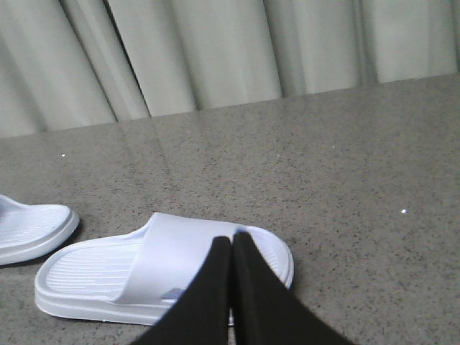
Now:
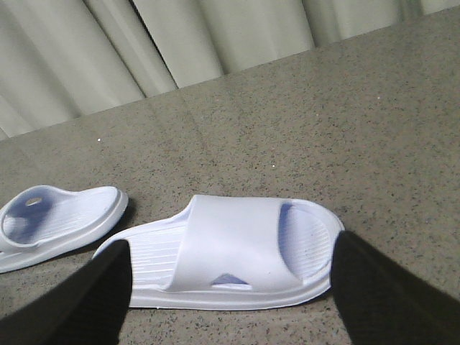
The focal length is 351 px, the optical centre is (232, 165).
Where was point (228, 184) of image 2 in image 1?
[189, 208]
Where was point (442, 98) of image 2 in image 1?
[387, 153]
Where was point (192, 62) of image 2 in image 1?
[168, 94]
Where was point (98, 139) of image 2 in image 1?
[62, 155]
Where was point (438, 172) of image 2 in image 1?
[378, 215]
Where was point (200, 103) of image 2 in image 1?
[170, 133]
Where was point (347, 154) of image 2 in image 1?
[301, 192]
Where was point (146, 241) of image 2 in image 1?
[99, 255]
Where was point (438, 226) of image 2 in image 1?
[374, 262]
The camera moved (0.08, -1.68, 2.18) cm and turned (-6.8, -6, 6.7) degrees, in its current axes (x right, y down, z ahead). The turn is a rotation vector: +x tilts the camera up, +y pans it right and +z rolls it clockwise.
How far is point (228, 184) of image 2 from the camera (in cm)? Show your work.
Match in image 1: (189, 208)
Lens distortion: small
With the camera's turn undone = (189, 208) rotated by (6.8, 6, -6.7) degrees = (229, 169)
Disparity in y = 169 − 184 = -15 px
Pixels from centre = 169 − 165 = 4 px
Depth = (focal length × move down − pixels from centre × move ahead) / disparity = (351 × (-1.68) − 4 × 2.18) / (-15) = (-589.68 − 8.72) / (-15) = -598.4 / (-15) = 39.9 cm
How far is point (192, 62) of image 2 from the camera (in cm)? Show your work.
Match in image 1: (168, 94)
Lens distortion: small
With the camera's turn undone = (168, 94) rotated by (6.8, 6, -6.7) degrees = (194, 57)
Disparity in y = 57 − 62 = -5 px, too small to triangulate
Depth ≈ 64.6 cm
